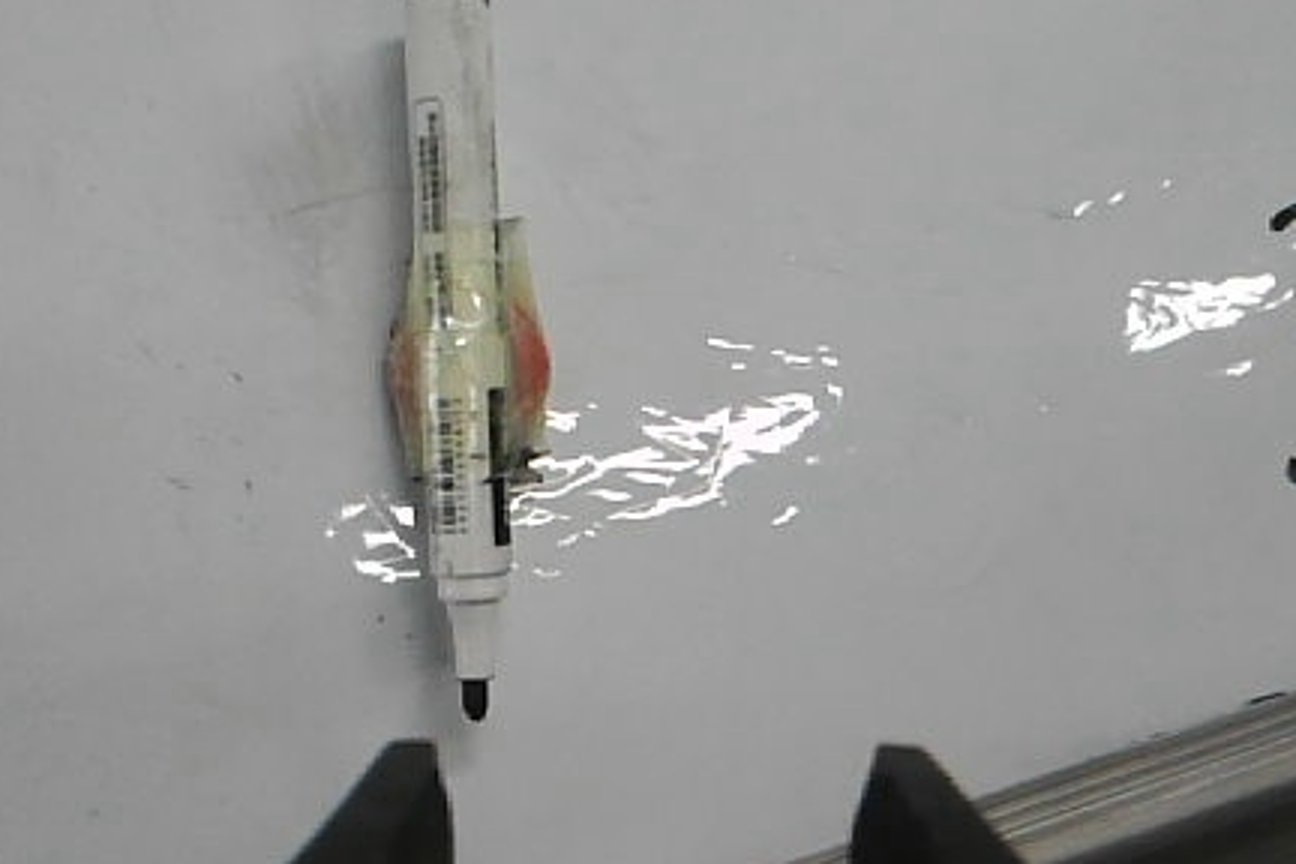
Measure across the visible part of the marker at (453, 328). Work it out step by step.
Real size ≈ 2.6 cm
Opposite edges: (394, 328), (538, 328)
Size in the image = 538 - 394 = 144 px
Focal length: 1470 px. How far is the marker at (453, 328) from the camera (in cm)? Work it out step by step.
Depth = focal length × real size / size in the image = 1470 × 2.6 / 144 = 26.5 cm
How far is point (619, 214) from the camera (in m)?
0.29
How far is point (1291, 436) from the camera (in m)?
0.32
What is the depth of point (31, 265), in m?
0.26
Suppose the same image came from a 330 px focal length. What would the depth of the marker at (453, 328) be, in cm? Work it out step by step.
Depth = focal length × real size / size in the image = 330 × 2.6 / 144 = 6.0 cm
